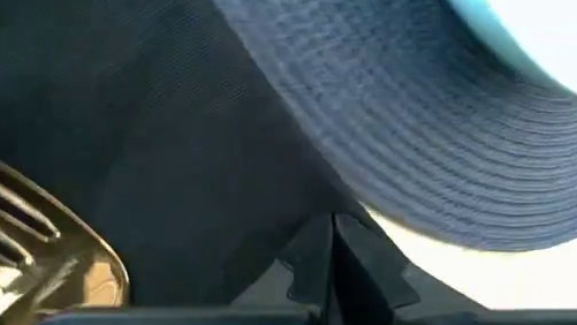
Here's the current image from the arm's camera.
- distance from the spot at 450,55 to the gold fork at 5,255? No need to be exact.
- ~13 cm.
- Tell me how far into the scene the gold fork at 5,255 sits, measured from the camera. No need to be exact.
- ~8 cm.
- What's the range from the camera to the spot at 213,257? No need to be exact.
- ~10 cm.
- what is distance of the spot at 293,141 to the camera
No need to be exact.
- ~10 cm.
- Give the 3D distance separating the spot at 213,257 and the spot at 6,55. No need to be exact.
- ~6 cm.
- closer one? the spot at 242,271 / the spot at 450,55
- The spot at 242,271.
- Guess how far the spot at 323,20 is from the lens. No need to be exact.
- ~10 cm.
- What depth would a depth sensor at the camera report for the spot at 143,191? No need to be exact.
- ~9 cm.
